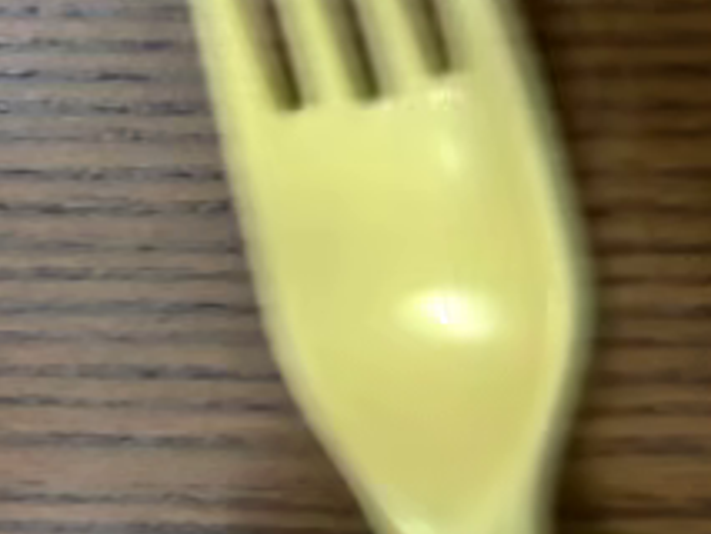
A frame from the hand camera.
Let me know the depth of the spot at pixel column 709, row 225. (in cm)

About 9 centimeters.

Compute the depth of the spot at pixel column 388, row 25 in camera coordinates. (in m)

About 0.09 meters.

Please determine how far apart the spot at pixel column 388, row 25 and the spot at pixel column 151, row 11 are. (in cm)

About 2 centimeters.

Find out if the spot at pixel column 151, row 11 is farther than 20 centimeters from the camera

No.

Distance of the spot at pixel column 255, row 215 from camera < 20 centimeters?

Yes.

